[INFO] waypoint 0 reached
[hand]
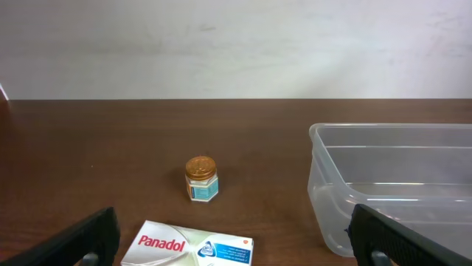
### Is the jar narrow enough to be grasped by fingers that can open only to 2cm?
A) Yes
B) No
B

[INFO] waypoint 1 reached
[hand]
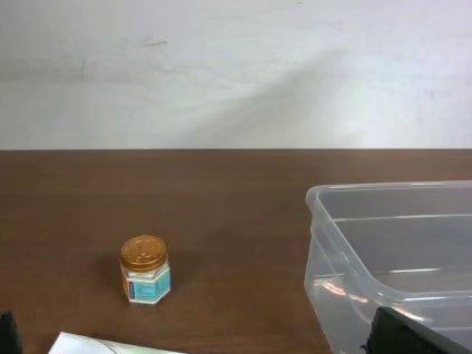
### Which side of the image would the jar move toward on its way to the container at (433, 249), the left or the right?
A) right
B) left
A

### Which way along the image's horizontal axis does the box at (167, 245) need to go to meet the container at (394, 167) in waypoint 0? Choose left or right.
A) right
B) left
A

